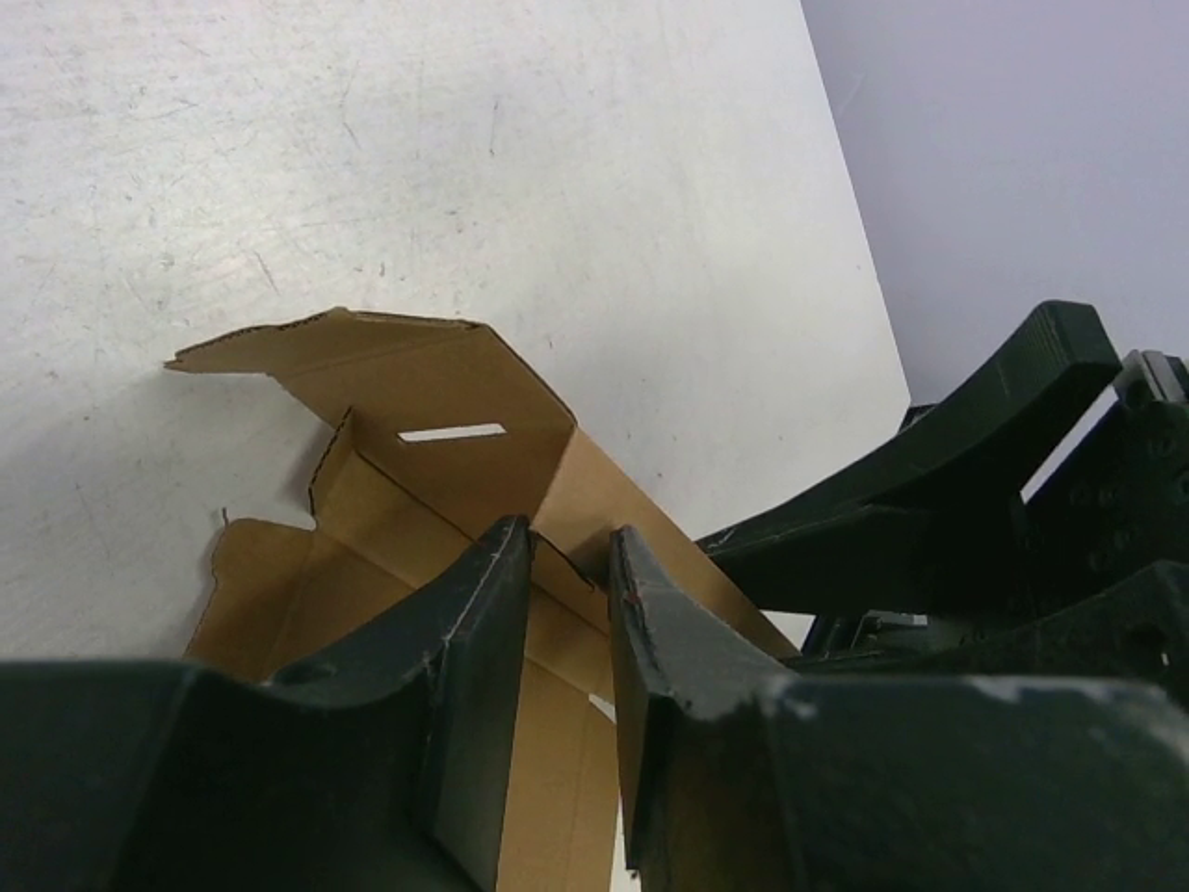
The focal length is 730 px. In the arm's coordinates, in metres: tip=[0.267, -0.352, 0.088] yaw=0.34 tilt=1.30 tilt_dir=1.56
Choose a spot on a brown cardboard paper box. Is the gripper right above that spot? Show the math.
Brown cardboard paper box: at (452, 441)
Going straight down, the gripper lands at: (566, 538)
Offset right in the picture ≈ -0.007 m
Offset up in the picture ≈ 0.024 m
Picture right, in the arm's axes = (cos(yaw), sin(yaw)) = (cos(0.34), sin(0.34)) = (0.943, 0.333)
Picture up, in the arm's axes = (-sin(yaw), cos(yaw)) = (-0.333, 0.943)
Move = offset right * picture right + offset up * picture up = -0.007 * (0.943, 0.333) + 0.024 * (-0.333, 0.943) = (-0.015, 0.020) m
Goal = tip + move = (0.267, -0.352) + (-0.015, 0.020) = (0.252, -0.332) m
Length of the move = sqrt((-0.015)^2 + 0.020^2) = 0.025 m
Lined up (within 0.02 m)? 0.025 >= 0.02, so no
